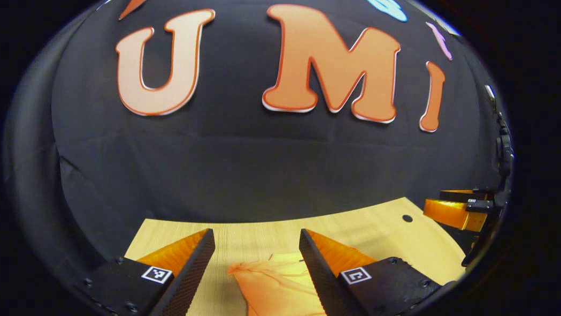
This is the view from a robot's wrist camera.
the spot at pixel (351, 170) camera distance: 46 cm
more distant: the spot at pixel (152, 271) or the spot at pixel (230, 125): the spot at pixel (230, 125)
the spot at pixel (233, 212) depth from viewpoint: 47 cm
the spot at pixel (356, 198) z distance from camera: 52 cm
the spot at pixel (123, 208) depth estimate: 37 cm
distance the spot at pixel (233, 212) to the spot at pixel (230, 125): 29 cm
